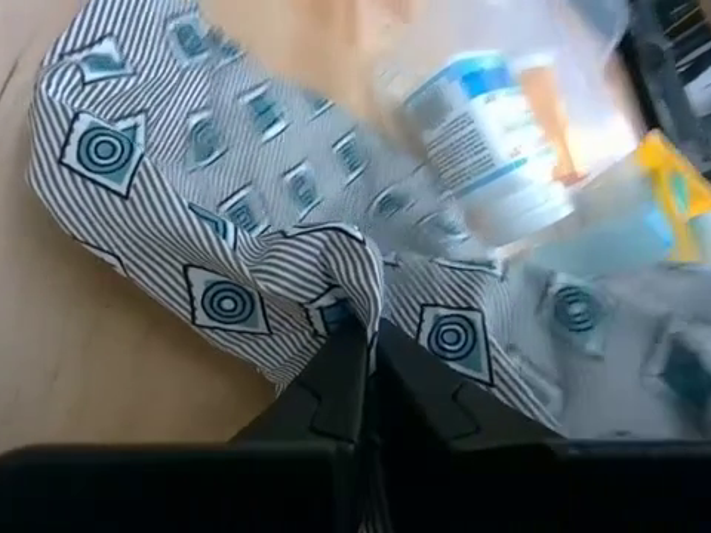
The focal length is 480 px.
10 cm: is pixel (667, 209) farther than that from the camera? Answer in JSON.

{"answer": true}

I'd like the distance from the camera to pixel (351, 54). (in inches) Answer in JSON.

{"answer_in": 9.1}

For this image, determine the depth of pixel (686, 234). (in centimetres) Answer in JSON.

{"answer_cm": 28.9}

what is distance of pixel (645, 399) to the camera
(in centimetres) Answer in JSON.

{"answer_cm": 15.1}

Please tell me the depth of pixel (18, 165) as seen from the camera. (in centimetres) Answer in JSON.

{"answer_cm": 11.3}

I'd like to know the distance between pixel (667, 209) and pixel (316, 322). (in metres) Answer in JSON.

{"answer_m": 0.254}

